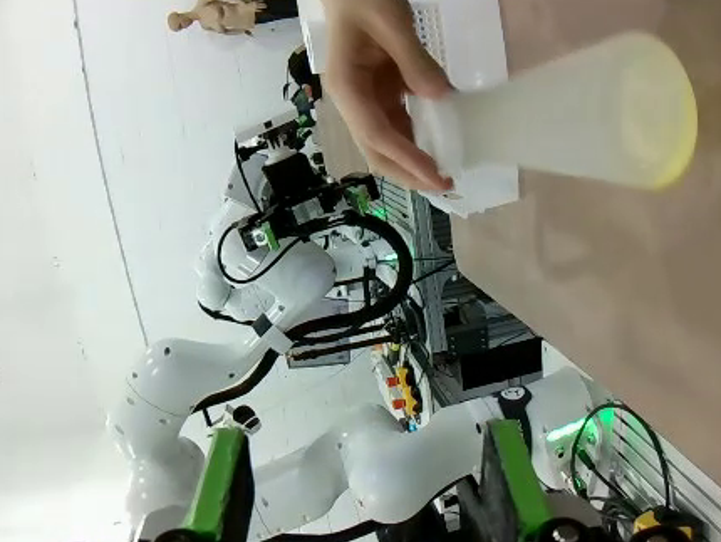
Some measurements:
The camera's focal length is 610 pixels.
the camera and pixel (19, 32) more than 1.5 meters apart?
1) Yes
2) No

1)

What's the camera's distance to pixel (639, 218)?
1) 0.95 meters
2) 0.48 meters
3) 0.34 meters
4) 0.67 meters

2)

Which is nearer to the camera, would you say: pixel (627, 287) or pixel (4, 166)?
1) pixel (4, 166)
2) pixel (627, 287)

2)

